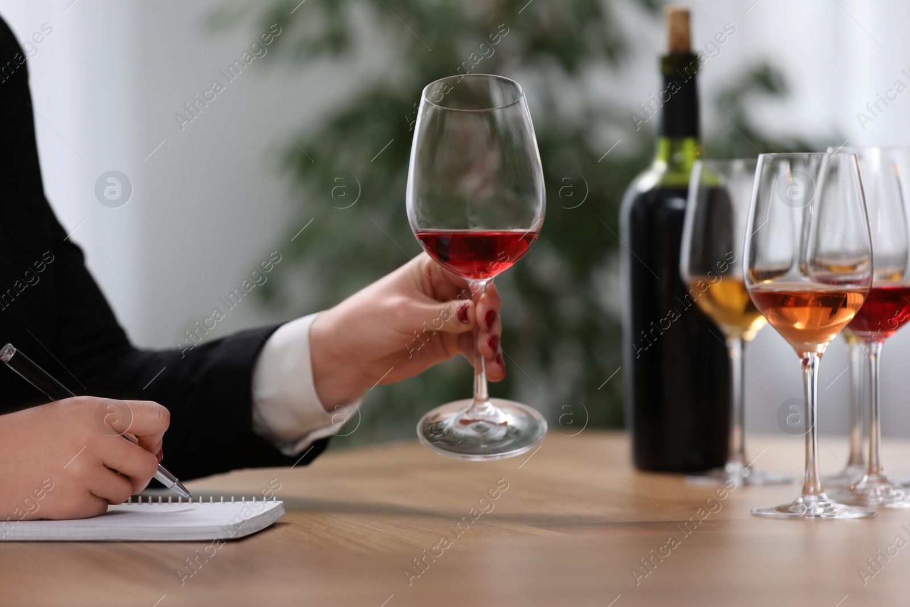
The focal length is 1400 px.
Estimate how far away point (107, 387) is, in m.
0.965
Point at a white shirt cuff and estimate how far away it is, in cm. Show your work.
Pixel: (291, 393)
Edge pixels: (282, 326), (300, 451)
Apparent size = √((300 − 282)² + (451 − 326)²) = 126 px
Actual size ≈ 8.5 cm
Distance from the camera = focal length × actual size ÷ apparent size = 1400 × 8.5 ÷ 126 = 94.4 cm
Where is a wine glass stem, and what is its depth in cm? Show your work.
Pixel: (811, 425)
Edge pixels: (809, 352), (813, 494)
Apparent size = √((813 − 809)² + (494 − 352)²) = 142 px
Actual size ≈ 7.9 cm
Distance from the camera = focal length × actual size ÷ apparent size = 1400 × 7.9 ÷ 142 = 77.9 cm
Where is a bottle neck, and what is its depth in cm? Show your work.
Pixel: (678, 119)
Edge pixels: (675, 184), (682, 53)
Apparent size = √((682 − 675)² + (184 − 53)²) = 131 px
Actual size ≈ 9.3 cm
Distance from the camera = focal length × actual size ÷ apparent size = 1400 × 9.3 ÷ 131 = 99.4 cm
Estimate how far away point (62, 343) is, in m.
0.972
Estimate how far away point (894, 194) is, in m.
0.852
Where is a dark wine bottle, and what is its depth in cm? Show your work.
Pixel: (664, 301)
Edge pixels: (667, 10), (674, 469)
Apparent size = √((674 − 667)² + (469 − 10)²) = 459 px
Actual size ≈ 32.1 cm
Distance from the camera = focal length × actual size ÷ apparent size = 1400 × 32.1 ÷ 459 = 97.9 cm
